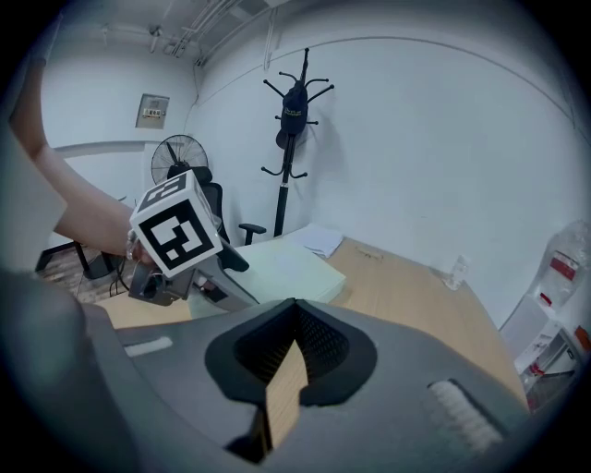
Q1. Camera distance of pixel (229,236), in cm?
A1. Somewhere near 147.8 cm.

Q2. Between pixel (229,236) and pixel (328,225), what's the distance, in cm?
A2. 113.8 cm or so.

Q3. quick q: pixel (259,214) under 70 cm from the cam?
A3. no

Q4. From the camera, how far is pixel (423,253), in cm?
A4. Its depth is about 56.7 cm.

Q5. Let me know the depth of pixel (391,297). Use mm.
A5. Approximately 345 mm.

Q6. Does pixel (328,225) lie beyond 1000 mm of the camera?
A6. no

